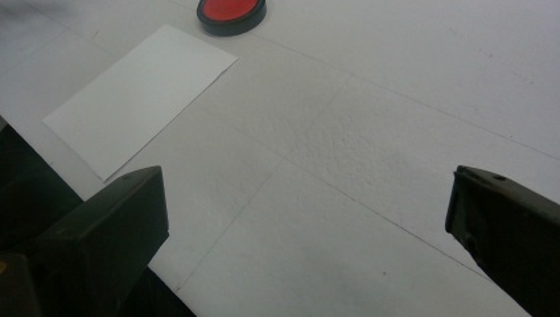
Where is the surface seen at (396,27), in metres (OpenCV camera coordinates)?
(0.103, -0.115, 0.251)

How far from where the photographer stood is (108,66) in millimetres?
276

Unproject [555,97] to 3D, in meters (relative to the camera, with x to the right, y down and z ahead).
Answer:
(0.190, -0.042, 0.197)

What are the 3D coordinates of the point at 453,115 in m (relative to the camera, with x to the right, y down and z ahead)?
(0.122, -0.030, 0.201)

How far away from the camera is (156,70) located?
26.4 centimetres

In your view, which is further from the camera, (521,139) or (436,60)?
(436,60)

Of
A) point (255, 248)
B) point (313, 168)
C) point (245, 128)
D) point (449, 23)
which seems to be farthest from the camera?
point (449, 23)

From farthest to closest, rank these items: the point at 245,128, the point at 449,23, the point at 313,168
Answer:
the point at 449,23 > the point at 245,128 > the point at 313,168

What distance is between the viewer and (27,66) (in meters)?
0.292

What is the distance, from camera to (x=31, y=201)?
0.715 feet

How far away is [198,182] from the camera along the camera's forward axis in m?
0.201

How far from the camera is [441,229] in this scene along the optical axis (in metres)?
0.165

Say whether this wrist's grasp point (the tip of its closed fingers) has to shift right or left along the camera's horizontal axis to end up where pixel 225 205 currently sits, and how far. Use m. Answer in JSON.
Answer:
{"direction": "left", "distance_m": 0.045}

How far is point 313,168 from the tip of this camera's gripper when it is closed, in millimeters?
84

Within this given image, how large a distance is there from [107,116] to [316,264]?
209mm

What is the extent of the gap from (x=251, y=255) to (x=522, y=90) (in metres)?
0.220

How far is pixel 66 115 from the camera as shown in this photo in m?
0.251

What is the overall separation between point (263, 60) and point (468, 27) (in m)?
0.175

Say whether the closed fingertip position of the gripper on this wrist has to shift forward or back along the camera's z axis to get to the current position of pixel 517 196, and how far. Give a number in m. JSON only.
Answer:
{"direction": "back", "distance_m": 0.041}

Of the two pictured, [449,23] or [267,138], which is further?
[449,23]

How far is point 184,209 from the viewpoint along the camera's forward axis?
0.193 meters

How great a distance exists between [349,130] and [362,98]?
0.102ft

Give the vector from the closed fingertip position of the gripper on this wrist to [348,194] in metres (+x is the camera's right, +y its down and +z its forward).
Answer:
(0.035, 0.017, 0.070)

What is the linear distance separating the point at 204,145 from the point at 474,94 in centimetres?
20.2

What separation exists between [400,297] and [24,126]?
1.058 feet

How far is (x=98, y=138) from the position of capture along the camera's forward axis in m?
0.233

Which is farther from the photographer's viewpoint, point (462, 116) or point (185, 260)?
point (462, 116)
